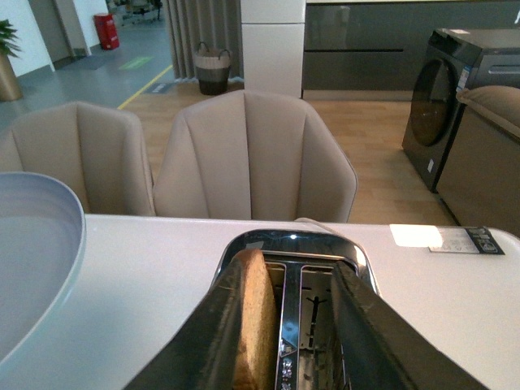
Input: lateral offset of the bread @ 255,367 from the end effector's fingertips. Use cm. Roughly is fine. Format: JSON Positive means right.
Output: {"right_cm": -1}
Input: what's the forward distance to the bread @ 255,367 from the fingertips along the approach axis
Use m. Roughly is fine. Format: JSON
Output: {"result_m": 0.07}
